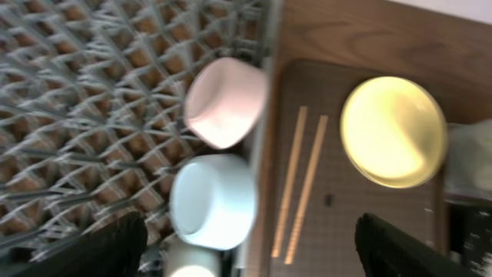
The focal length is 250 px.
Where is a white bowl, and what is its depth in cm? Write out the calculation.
Position in the image: (214, 197)
Edges: (213, 155), (213, 248)
Size in pixels = 248 - 155 = 93 px
True size ≈ 10.4 cm
Depth = focal length × true size / size in pixels = 250 × 10.4 / 93 = 28.0 cm
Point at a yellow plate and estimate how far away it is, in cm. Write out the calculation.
Position in the image: (393, 133)
Edges: (393, 77), (393, 187)
Size in pixels = 187 - 77 = 110 px
True size ≈ 18.5 cm
Depth = focal length × true size / size in pixels = 250 × 18.5 / 110 = 42.0 cm
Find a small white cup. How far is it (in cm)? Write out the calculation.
Position in the image: (226, 98)
Edges: (205, 141), (244, 63)
Size in pixels = √((244 - 205)² + (141 - 63)²) = 87 px
True size ≈ 10.4 cm
Depth = focal length × true size / size in pixels = 250 × 10.4 / 87 = 29.9 cm
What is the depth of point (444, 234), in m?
0.412
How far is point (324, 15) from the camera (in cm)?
44.2
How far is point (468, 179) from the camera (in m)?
0.389
